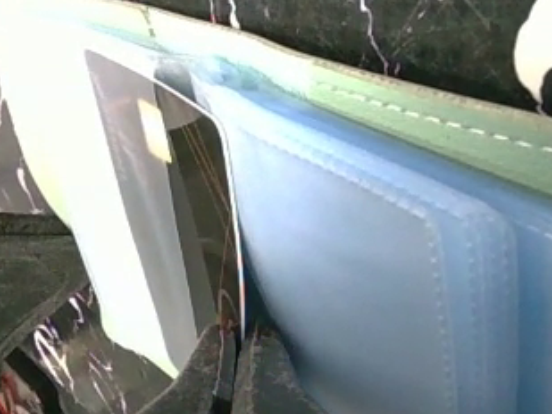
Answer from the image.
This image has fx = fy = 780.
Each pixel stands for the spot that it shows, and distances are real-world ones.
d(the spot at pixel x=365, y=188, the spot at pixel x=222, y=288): 5.4 cm
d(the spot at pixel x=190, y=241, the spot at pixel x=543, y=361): 7.9 cm
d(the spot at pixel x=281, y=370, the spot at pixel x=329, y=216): 2.4 cm
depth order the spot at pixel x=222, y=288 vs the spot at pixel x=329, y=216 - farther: the spot at pixel x=222, y=288
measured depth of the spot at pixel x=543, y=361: 9.2 cm
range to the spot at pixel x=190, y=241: 15.3 cm
